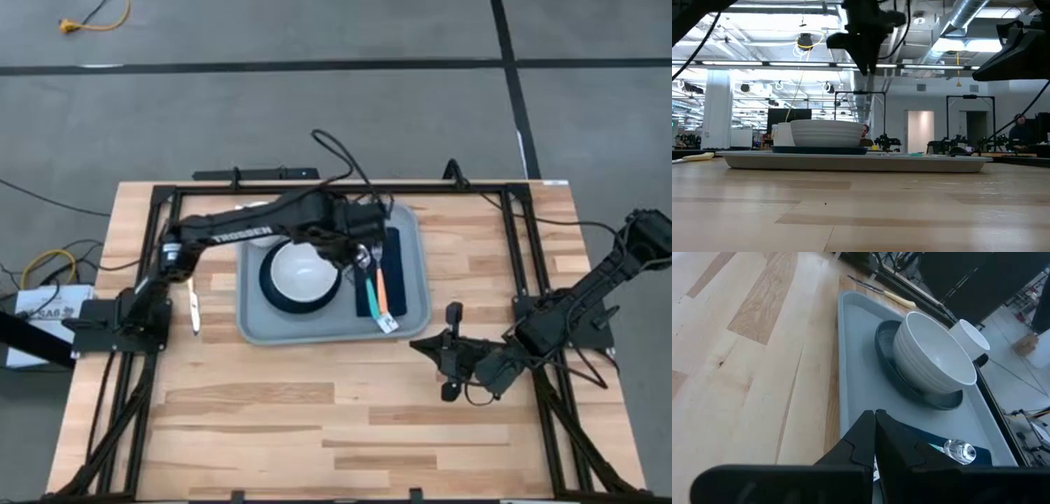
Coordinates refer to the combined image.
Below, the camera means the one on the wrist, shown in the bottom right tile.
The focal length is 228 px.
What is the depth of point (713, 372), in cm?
21.5
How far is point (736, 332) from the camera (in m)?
0.26
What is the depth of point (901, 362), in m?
0.34
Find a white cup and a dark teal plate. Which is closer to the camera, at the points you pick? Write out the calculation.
White cup: pixel (971, 337), depth ≈ 45.0 cm
Dark teal plate: pixel (887, 340), depth ≈ 39.8 cm
Comparison: 39.8 < 45.0
Closer to the camera: dark teal plate
